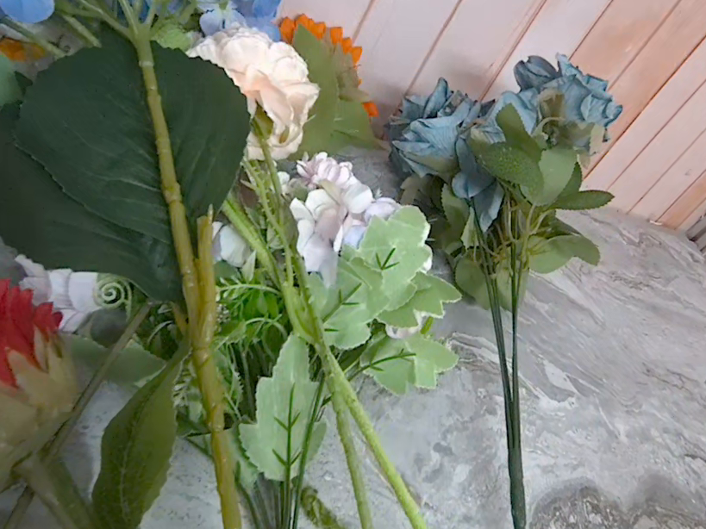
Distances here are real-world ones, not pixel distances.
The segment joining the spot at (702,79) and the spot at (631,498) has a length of 45.2cm.
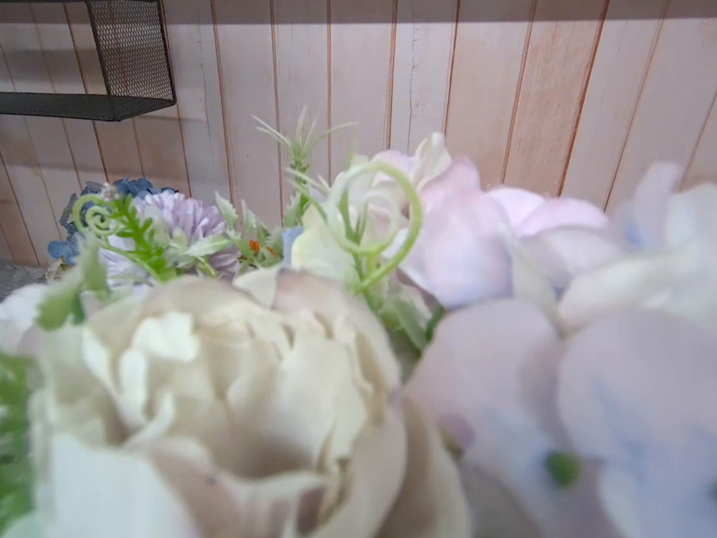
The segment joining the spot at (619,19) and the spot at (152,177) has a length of 59.3cm.
